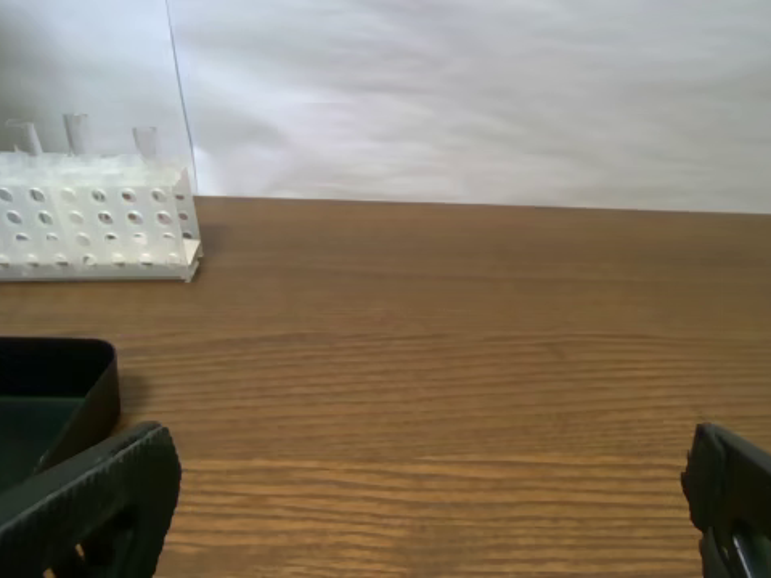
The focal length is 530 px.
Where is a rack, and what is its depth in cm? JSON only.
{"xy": [63, 217], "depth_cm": 40.8}
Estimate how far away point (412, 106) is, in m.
0.568
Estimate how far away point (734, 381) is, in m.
0.388
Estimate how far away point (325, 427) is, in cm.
32.4
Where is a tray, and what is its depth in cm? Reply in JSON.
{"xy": [7, 410], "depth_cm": 31.3}
